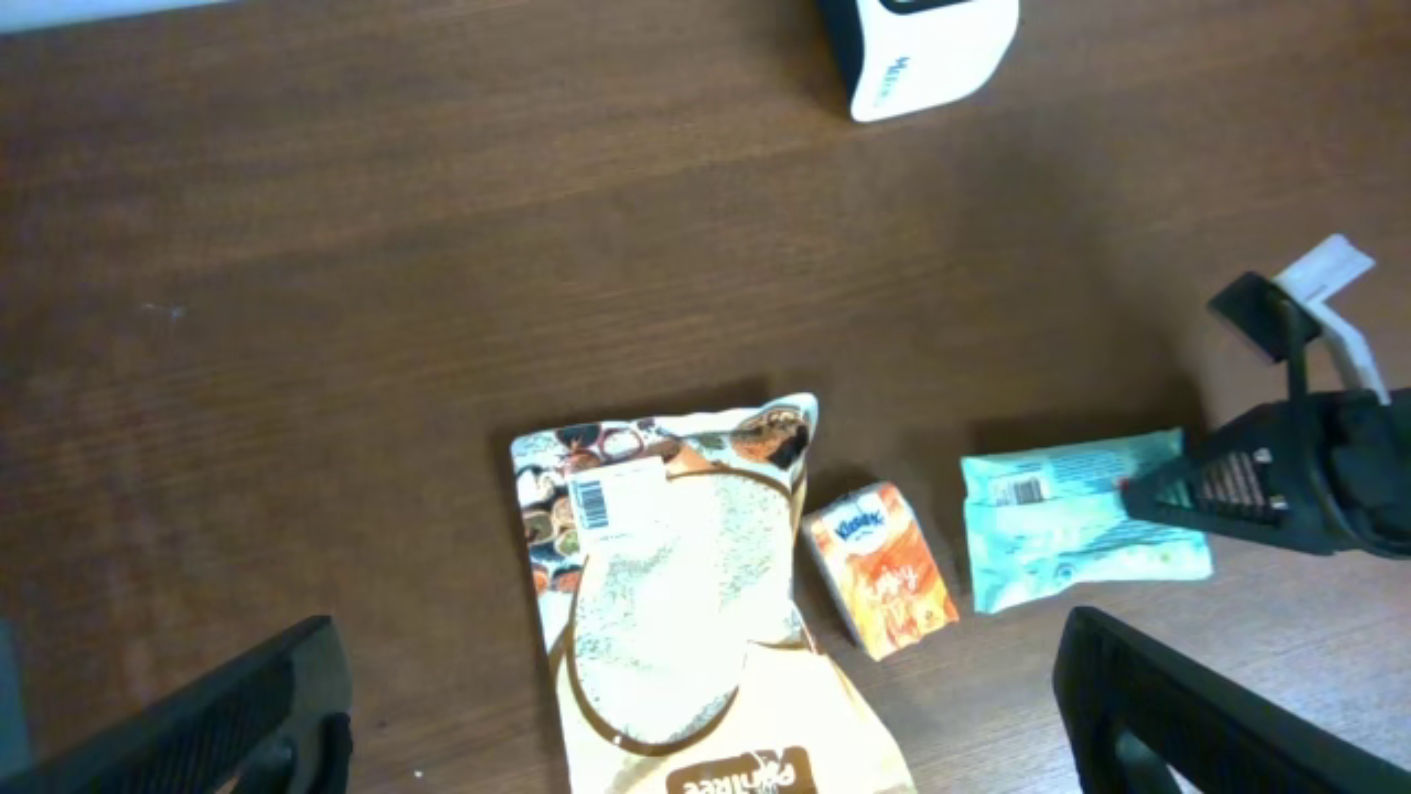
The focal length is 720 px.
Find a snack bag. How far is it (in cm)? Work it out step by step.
Location: (865, 537)
Endpoints: (846, 496), (914, 640)
Apparent size = √((914 - 846)² + (640 - 496)²) = 159 px
Real size ≈ 7.6 cm
Distance from the camera = focal length · real size / apparent size = 720 · 7.6 / 159 = 34.4 cm
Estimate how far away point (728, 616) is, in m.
0.342
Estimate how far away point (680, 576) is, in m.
0.348
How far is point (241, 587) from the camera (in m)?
0.344
